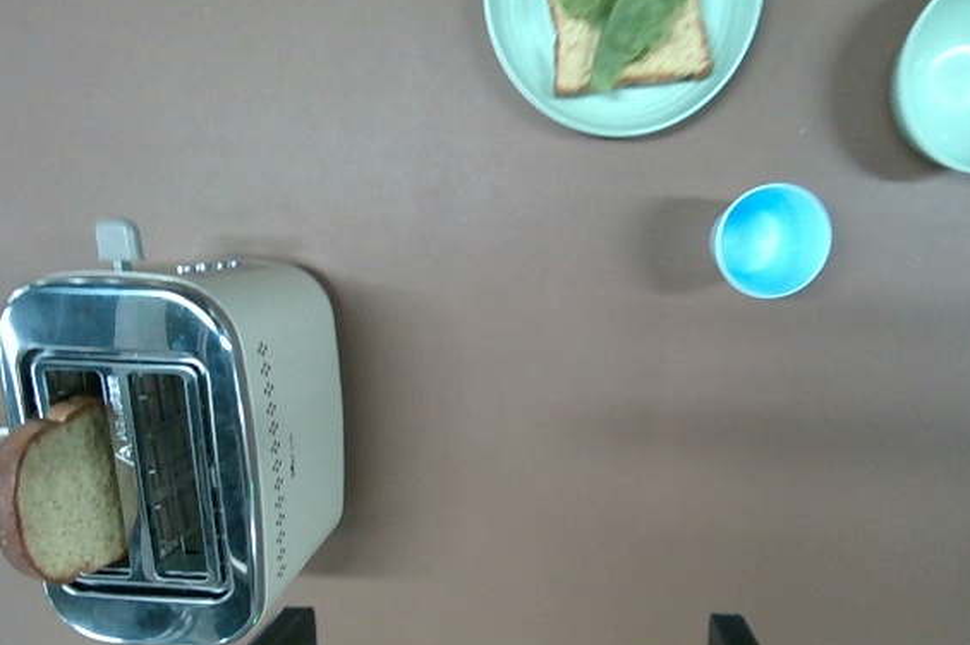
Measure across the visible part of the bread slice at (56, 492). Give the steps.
True size: about 10.1 cm
Edge pixels: (47, 416), (67, 581)
Apparent size = sqrt((67 - 47)^2 + (581 - 416)^2) = 166 px
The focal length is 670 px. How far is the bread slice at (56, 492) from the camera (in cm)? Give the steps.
Depth = focal length * true size / apparent size = 670 * 10.1 / 166 = 40.8 cm
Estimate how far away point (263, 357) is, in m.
0.428
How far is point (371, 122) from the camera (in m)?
0.521
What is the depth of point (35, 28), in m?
0.512
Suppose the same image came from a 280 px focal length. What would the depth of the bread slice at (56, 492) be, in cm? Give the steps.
Depth = focal length * true size / apparent size = 280 * 10.1 / 166 = 17.0 cm
